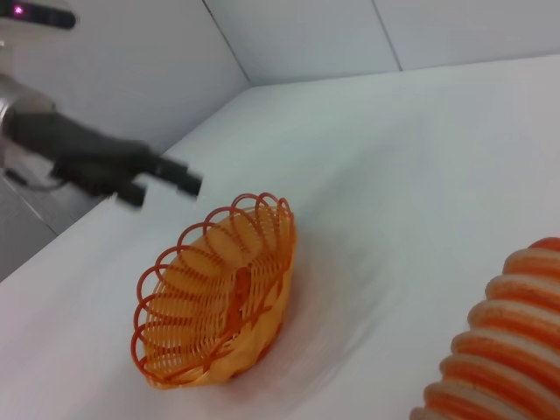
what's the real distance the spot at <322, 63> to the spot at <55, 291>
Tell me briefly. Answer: 18.8 inches or so.
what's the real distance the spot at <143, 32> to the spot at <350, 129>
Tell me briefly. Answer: 19.0 inches or so.
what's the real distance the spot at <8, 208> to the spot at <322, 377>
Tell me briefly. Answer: 31.3 inches or so.
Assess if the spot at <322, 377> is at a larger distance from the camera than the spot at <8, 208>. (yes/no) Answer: no
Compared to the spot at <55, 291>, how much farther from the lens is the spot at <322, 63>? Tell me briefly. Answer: It's 4.6 inches deeper.
